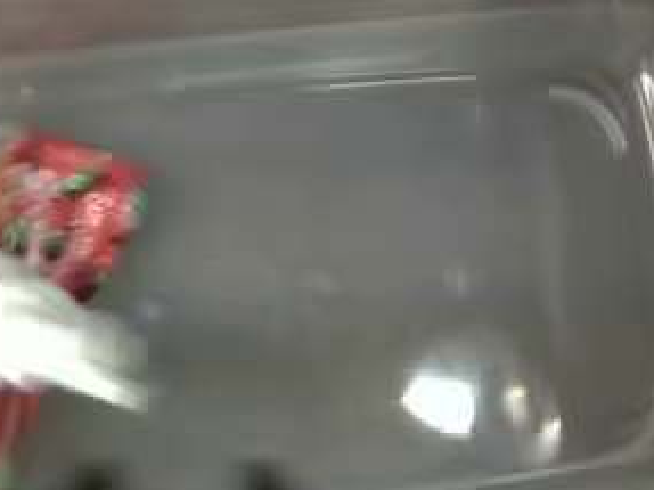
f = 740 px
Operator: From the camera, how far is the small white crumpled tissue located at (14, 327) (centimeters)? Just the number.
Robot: 22
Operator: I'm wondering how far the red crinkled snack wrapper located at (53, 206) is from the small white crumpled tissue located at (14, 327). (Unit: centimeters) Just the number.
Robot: 5
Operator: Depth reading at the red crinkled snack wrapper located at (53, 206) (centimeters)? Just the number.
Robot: 25
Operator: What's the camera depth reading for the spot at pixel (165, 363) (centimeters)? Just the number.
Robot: 27
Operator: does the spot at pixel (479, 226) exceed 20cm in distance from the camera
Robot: Yes.
